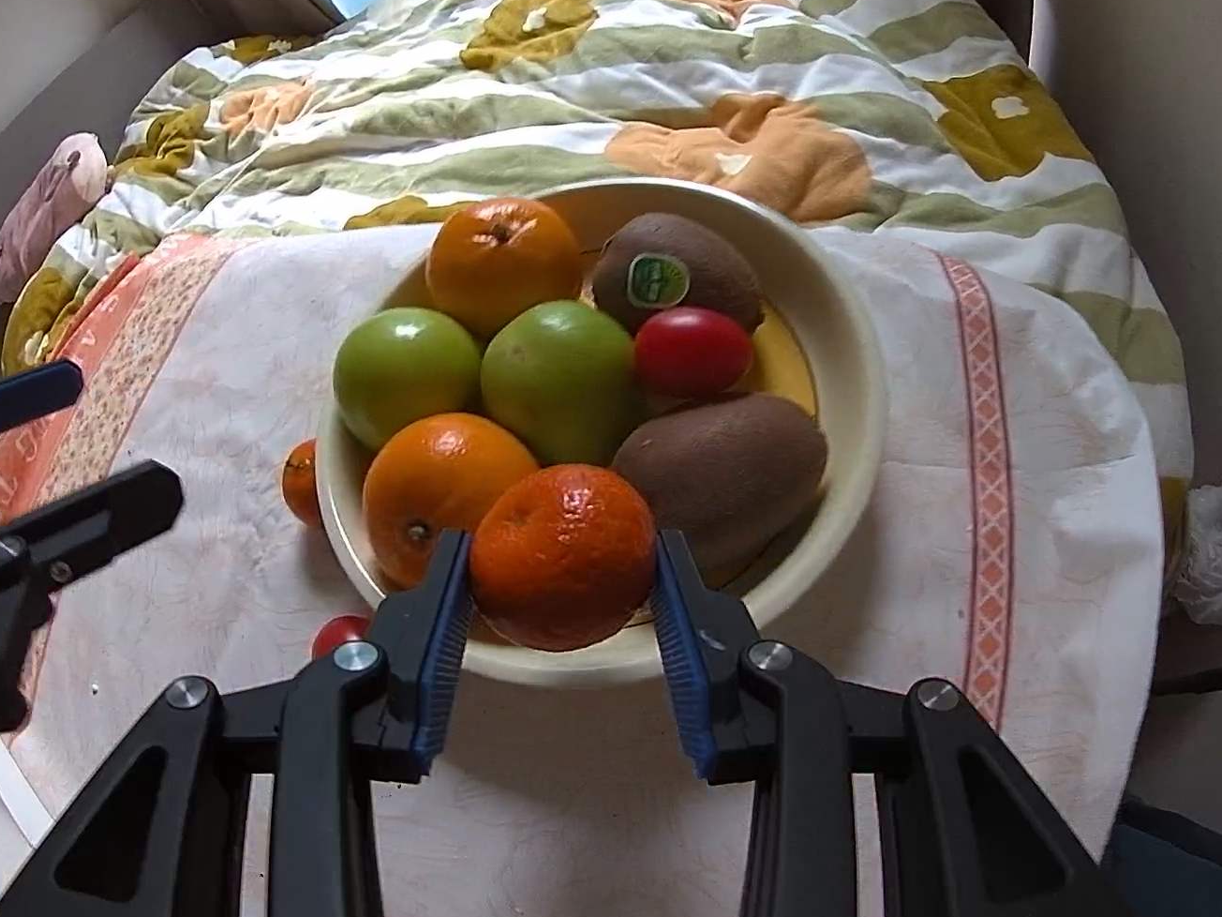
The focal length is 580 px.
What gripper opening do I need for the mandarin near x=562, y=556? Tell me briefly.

Close to 3.5 centimeters.

